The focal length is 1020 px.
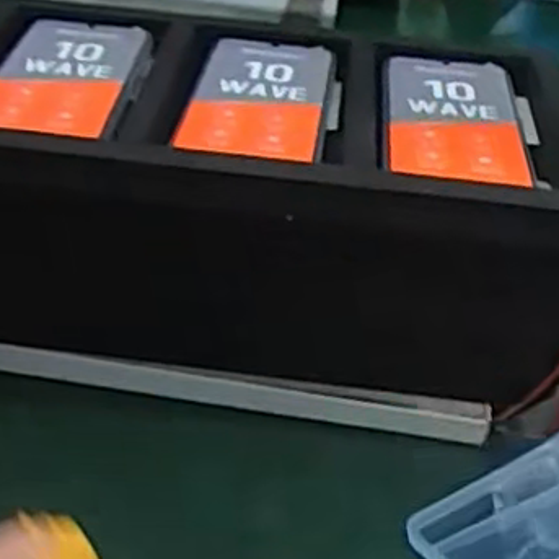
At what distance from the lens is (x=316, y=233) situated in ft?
1.668

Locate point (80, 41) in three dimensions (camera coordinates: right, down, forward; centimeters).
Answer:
(-12.2, -14.6, 62.3)

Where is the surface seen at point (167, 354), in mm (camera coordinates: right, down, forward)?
(-67, 45, 604)

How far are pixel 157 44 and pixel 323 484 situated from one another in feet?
0.960

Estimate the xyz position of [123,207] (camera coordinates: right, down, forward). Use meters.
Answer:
(-0.079, -0.036, 0.509)

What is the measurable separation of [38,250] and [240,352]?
134mm

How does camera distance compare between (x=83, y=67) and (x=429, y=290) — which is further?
(x=83, y=67)

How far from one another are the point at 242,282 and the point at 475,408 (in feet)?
0.554

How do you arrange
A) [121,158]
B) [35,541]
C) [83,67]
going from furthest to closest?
[83,67] → [121,158] → [35,541]

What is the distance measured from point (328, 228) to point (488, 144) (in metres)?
0.115

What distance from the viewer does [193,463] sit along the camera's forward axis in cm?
56.0

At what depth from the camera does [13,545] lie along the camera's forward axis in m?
0.379

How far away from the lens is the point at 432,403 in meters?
0.609

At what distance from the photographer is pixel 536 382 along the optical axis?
595 mm

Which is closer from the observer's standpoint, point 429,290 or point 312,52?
point 429,290

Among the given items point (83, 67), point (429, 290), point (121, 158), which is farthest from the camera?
point (83, 67)

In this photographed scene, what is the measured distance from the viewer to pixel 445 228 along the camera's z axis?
499mm

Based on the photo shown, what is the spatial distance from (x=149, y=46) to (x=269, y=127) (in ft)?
0.439

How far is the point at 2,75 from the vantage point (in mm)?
580

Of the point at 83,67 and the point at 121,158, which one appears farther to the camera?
the point at 83,67

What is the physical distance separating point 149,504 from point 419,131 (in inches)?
9.93

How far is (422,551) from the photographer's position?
0.520 metres

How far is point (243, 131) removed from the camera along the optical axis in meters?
0.547
